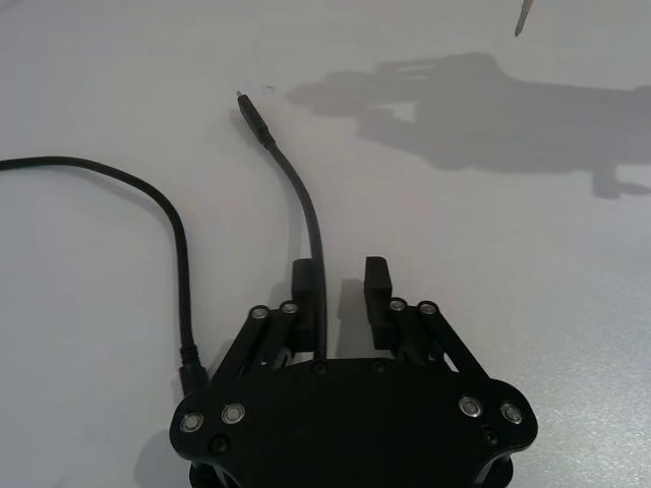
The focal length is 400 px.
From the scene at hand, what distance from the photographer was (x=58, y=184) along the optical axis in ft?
0.605

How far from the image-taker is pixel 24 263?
0.519 feet

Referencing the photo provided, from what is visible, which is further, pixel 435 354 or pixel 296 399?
pixel 435 354

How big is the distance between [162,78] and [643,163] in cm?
28.0

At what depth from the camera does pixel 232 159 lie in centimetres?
20.6

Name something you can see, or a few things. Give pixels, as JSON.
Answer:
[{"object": "long thin black data cable", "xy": [305, 204]}]

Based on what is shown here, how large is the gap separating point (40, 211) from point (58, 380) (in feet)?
0.266

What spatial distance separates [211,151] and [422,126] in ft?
0.392

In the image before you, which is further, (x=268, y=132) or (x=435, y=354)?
(x=268, y=132)

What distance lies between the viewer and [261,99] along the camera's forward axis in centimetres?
23.9

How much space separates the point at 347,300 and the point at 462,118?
0.467 feet

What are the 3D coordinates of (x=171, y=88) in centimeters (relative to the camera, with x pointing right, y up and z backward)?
(-9.1, 9.3, -23.6)

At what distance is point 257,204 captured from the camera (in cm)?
18.9

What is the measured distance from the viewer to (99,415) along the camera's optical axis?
128 mm

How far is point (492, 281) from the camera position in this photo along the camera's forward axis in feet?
0.568

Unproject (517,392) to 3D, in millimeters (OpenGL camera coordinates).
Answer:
(49, -38, -101)

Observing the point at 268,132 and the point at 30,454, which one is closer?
the point at 30,454

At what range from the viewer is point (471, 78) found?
0.859 feet
